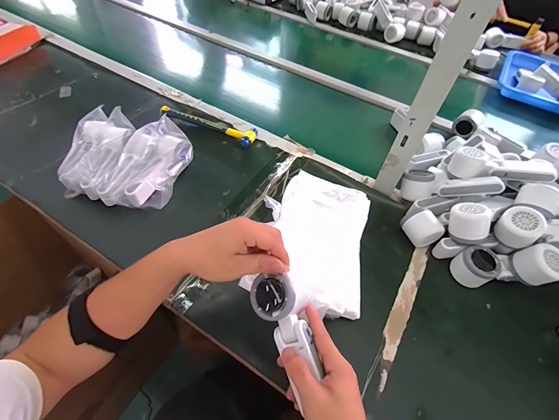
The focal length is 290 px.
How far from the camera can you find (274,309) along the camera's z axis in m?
0.340

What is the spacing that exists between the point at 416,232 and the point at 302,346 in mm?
304

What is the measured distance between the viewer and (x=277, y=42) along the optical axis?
237.1 centimetres

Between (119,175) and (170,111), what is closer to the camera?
(119,175)

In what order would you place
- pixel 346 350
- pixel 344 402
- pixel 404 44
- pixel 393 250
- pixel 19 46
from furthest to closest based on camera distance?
1. pixel 404 44
2. pixel 19 46
3. pixel 393 250
4. pixel 346 350
5. pixel 344 402

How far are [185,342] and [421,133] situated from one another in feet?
2.760

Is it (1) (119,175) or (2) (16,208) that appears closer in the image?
(1) (119,175)

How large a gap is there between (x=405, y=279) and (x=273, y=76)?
85.11 inches

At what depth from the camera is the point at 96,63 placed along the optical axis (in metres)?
0.892

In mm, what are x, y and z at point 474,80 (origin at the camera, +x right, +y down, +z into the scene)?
(660, -438, 999)

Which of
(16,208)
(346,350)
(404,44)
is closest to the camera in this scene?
(346,350)

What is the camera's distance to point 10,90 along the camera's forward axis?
0.736m

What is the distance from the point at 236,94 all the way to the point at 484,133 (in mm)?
1956

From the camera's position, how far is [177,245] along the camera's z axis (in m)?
0.335

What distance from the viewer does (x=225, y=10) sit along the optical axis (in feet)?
5.599

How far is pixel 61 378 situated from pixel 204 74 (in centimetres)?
221.1

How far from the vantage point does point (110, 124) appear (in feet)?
1.966

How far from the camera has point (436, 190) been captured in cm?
56.6

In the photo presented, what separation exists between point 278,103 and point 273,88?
0.449 ft

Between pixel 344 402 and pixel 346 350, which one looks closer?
pixel 344 402

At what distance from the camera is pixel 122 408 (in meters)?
0.958

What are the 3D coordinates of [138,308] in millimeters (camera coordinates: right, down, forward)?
(-161, 112, 335)

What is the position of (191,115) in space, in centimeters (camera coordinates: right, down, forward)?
(-21.5, -23.2, 72.1)
